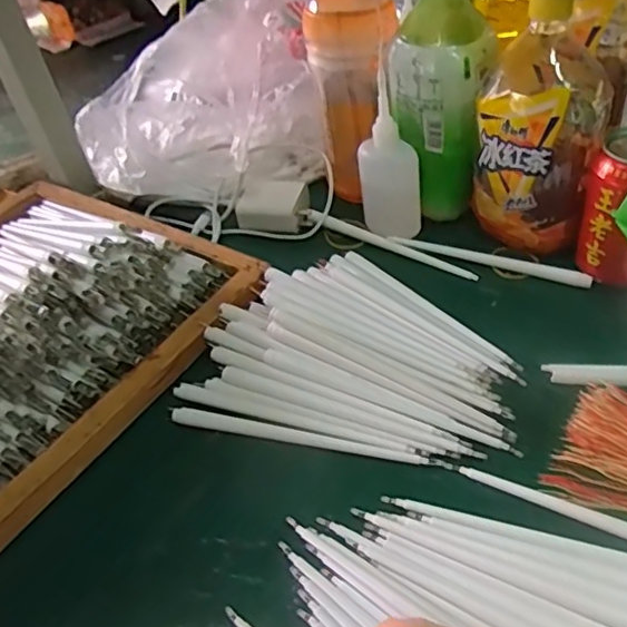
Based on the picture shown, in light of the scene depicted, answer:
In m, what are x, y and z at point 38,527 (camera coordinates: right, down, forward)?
(-0.174, 0.137, 0.435)

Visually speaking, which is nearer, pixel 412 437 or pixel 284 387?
pixel 412 437

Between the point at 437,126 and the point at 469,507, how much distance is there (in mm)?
311

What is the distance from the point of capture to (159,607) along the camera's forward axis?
14.72 inches

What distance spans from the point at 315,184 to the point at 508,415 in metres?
0.349

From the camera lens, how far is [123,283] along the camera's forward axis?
51.9 cm

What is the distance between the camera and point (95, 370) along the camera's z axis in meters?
0.499

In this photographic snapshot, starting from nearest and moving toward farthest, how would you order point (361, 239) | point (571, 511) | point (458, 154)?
point (571, 511)
point (458, 154)
point (361, 239)

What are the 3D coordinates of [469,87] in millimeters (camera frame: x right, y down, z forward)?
(126, -182, 511)

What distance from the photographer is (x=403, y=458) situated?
1.384ft

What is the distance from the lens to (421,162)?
56.0 centimetres

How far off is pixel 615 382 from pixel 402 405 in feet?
0.498

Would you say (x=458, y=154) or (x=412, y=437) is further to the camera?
(x=458, y=154)

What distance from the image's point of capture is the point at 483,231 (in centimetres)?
58.5

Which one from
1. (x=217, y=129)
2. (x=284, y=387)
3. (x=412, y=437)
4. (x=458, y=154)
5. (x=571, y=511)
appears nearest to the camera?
(x=571, y=511)

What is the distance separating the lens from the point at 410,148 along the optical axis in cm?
55.2

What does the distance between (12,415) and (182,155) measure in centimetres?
33.6

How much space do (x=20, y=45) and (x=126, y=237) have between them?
0.227m

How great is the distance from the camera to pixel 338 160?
63.0 centimetres

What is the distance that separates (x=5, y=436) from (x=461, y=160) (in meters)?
0.407

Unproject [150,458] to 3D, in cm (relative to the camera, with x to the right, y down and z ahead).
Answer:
(-10.9, 9.8, 45.3)

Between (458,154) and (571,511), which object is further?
(458,154)

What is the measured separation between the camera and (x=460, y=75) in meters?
0.503
